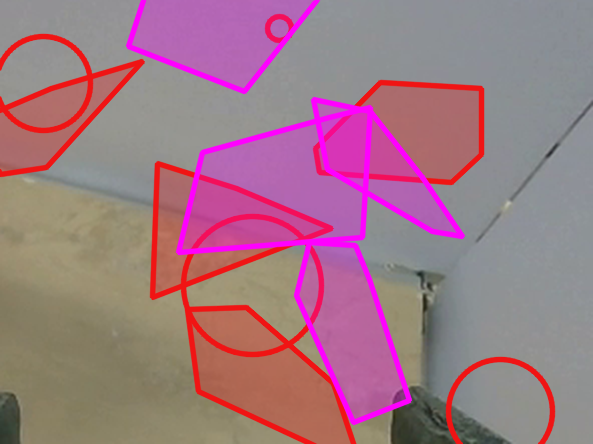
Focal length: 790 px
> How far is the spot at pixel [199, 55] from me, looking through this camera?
26.4 in
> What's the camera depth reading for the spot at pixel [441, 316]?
32.5 in
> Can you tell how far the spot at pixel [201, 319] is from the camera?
28.1 in
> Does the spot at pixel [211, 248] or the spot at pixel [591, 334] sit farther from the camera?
the spot at pixel [211, 248]
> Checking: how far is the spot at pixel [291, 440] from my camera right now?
26.1 in
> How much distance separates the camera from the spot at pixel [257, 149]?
29.3 in
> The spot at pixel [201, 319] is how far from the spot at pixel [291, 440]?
5.5 in
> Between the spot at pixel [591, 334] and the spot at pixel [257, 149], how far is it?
13.1 in
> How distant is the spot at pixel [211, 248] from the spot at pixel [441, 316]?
9.8 in
